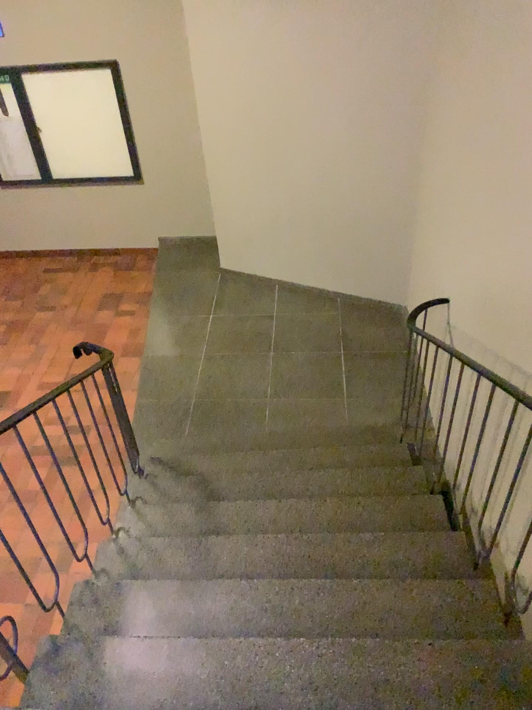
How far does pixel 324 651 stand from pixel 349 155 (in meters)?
3.63

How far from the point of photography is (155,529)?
2.83 meters

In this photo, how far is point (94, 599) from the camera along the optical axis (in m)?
2.26

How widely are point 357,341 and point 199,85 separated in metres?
2.46

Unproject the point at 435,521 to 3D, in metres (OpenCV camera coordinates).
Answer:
(0.80, 0.82, 2.78)

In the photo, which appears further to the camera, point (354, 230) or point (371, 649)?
point (354, 230)

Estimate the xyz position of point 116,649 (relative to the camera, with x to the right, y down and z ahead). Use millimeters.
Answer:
(-495, 1005, 1963)

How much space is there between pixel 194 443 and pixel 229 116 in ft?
8.82

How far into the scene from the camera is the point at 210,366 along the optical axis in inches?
190

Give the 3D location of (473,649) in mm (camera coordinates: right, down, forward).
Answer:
(677, 977, 1908)

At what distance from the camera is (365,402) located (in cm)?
434

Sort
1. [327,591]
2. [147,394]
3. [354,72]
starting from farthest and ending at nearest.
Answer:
[147,394], [354,72], [327,591]

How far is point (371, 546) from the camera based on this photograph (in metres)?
2.57

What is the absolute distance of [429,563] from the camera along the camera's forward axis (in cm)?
241

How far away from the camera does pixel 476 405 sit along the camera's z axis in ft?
9.09

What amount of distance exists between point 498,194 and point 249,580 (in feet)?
6.32

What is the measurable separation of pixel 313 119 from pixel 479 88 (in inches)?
76.3

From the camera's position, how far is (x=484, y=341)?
278cm

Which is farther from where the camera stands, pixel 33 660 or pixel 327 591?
pixel 327 591

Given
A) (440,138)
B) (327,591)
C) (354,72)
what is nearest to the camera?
(327,591)

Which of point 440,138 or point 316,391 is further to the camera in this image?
point 316,391

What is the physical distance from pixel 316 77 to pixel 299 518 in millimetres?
3149

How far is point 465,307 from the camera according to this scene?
3096 mm
